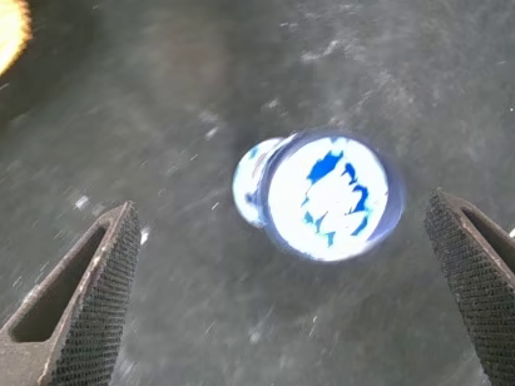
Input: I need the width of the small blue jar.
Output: 4.9 cm
